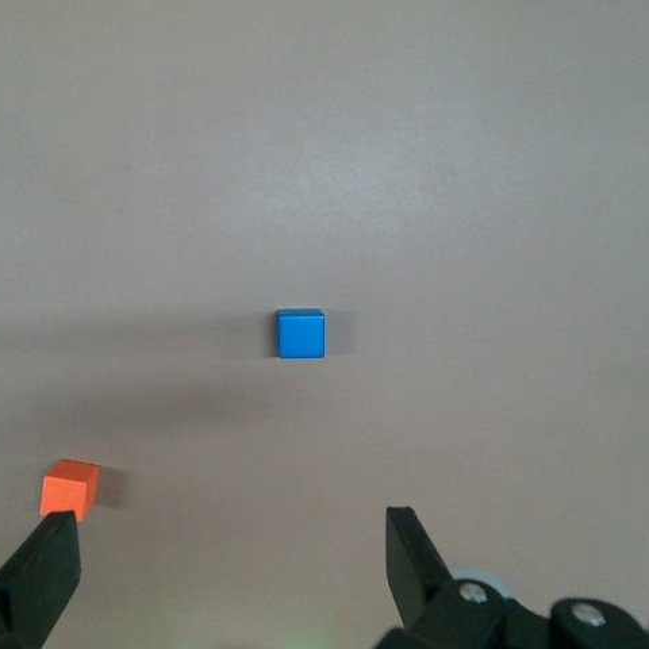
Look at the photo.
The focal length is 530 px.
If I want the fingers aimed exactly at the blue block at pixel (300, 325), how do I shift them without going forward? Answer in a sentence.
Depth aside, aligning with the blue block at pixel (300, 325) needs a move of 2.0 inches right and 0.6 inches up.
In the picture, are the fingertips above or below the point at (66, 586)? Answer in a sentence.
The fingertips appear above the point at (66, 586) in the picture.
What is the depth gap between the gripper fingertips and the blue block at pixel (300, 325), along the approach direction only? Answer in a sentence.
The forward distance from the fingertips along the gripper's pointing direction to the blue block at pixel (300, 325) is 16.1 inches.
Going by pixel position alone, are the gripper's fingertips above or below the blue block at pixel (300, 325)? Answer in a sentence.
The gripper's fingertips appear below the blue block at pixel (300, 325) in the camera image.
